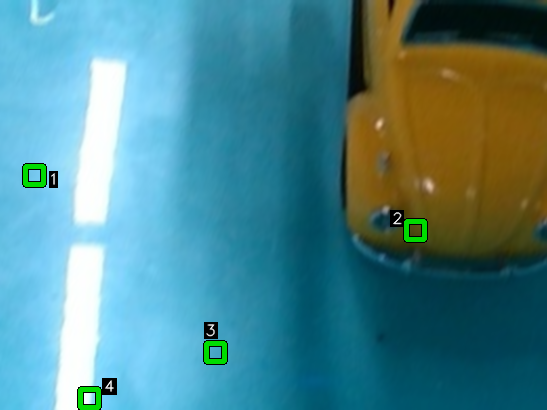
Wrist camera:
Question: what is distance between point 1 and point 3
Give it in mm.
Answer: 48 millimetres

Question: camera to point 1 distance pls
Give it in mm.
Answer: 163 millimetres

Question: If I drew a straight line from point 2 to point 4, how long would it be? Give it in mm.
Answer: 66 millimetres

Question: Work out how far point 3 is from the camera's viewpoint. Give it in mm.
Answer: 153 millimetres

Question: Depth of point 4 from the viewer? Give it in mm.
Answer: 151 millimetres

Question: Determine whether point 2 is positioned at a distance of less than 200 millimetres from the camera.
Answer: Yes

